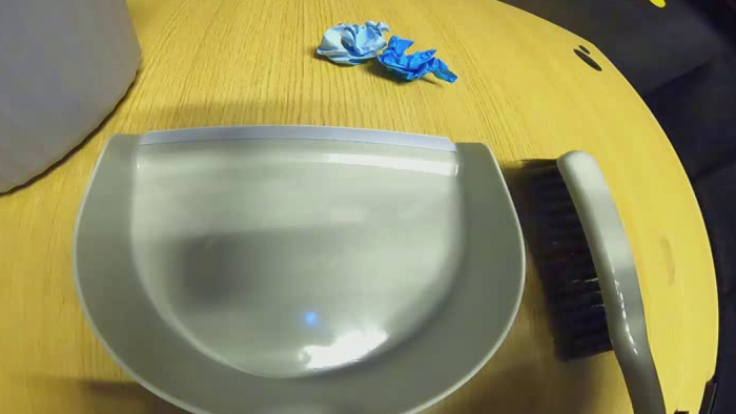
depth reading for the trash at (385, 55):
19.0 centimeters.
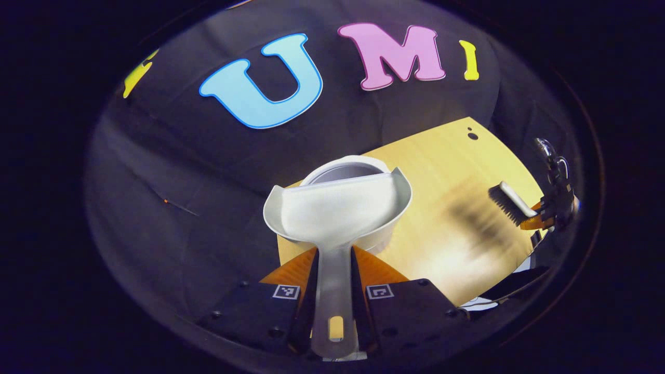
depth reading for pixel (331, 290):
9.4 centimeters.
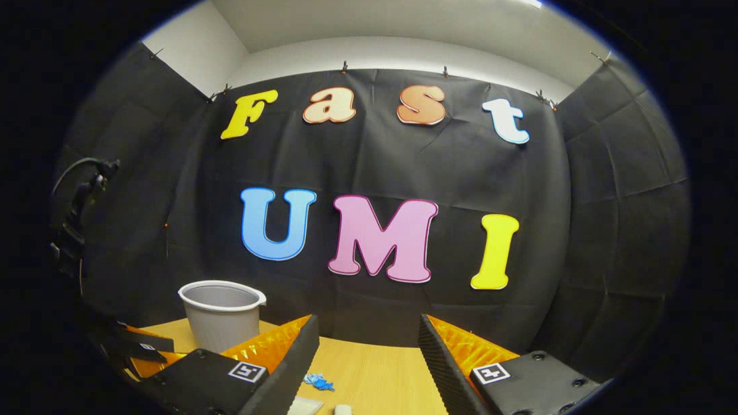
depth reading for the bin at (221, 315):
32.6 centimeters.
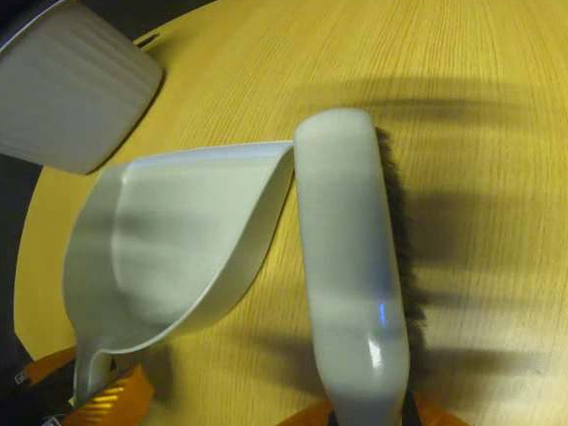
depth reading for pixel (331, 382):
9.6 centimeters.
